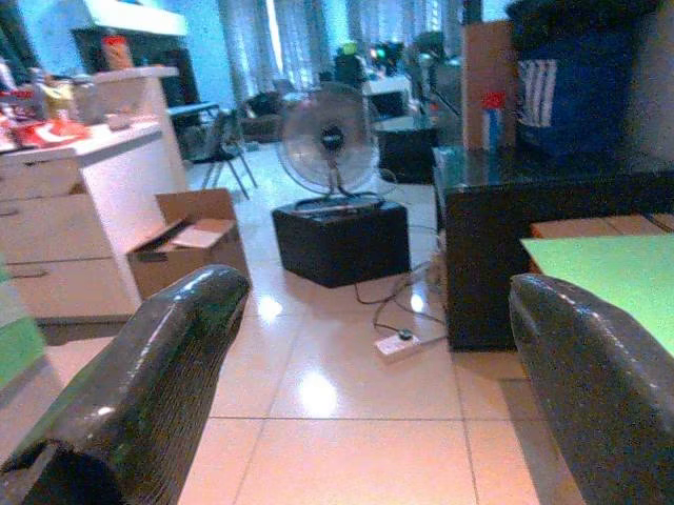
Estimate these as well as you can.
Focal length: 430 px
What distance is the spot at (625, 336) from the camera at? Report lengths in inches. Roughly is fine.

It's roughly 3 inches from the lens.

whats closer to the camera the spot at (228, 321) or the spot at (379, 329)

The nearer one is the spot at (228, 321).

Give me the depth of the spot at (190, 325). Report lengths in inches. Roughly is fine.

About 3 inches from the camera.

